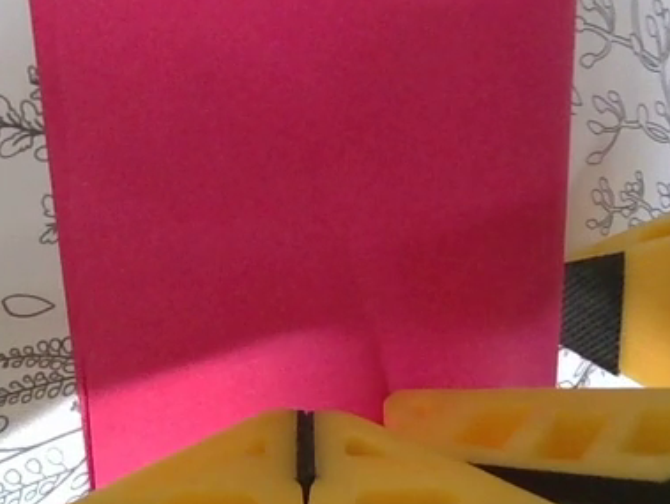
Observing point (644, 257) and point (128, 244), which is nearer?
point (128, 244)

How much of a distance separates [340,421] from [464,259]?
5.0cm

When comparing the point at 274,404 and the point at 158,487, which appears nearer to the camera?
the point at 158,487

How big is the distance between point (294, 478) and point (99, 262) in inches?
1.83

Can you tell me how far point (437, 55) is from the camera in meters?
0.12

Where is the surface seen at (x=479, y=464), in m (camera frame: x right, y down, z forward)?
(0.017, 0.025, 0.085)

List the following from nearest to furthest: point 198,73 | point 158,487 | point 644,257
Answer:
point 158,487
point 198,73
point 644,257

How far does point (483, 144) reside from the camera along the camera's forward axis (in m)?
0.12

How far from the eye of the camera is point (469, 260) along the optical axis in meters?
0.13

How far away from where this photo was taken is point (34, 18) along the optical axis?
0.290ft

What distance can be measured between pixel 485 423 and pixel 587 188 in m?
0.08

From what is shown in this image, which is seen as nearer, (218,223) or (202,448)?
(202,448)

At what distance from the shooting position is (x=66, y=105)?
0.306 ft

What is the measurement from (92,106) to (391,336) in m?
0.06

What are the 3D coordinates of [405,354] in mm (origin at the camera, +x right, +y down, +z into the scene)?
(12, 18, 126)

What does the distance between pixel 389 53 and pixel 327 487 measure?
0.07m

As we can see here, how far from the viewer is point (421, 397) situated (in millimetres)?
115

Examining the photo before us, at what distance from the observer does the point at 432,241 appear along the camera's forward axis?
123 mm

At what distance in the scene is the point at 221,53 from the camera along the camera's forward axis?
0.328ft

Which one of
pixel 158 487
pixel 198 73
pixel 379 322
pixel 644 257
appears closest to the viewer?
pixel 158 487

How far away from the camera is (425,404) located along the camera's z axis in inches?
4.41

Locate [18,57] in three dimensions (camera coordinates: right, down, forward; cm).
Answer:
(-4.3, -2.6, 8.9)

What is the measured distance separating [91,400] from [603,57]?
130 millimetres
